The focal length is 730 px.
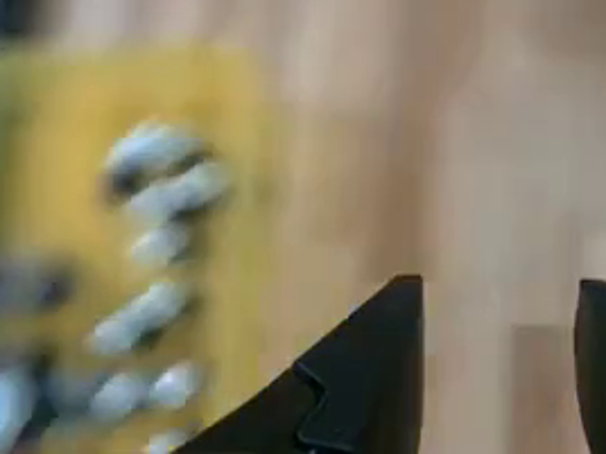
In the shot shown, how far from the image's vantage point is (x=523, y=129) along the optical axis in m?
0.393

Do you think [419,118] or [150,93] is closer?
[419,118]

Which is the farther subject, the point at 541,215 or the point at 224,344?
the point at 224,344

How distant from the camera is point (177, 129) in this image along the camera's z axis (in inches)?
17.95

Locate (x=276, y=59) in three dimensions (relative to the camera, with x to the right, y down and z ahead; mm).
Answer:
(-14, -102, 450)

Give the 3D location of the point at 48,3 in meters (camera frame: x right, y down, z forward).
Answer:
(-0.163, -0.147, 0.509)

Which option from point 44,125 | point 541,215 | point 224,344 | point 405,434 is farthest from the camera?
point 44,125

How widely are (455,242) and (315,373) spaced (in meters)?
0.331

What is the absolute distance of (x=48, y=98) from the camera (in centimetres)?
49.4

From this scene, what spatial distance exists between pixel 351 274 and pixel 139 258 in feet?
0.425

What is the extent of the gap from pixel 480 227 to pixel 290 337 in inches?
4.82

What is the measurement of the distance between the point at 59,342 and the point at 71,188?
3.66 inches

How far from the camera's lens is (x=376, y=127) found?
1.385 feet

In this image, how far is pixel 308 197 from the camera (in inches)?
16.93

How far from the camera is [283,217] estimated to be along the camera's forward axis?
1.421 feet

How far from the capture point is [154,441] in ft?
1.424

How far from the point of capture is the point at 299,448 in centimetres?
6.3
